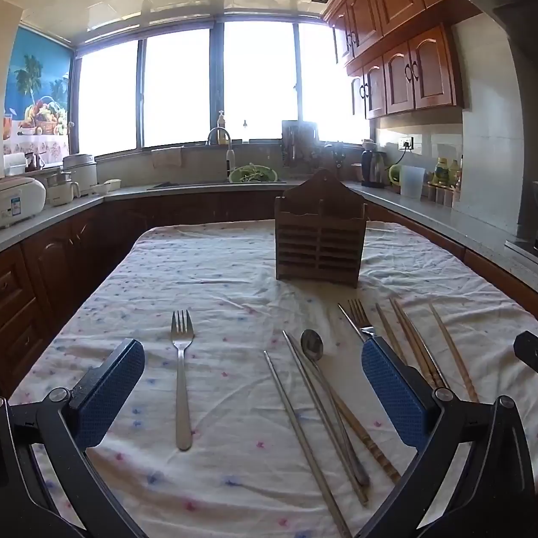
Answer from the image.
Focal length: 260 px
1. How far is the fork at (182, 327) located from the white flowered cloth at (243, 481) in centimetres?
20.9
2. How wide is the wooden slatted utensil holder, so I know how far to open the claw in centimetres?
14.4
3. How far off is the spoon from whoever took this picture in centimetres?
26.6
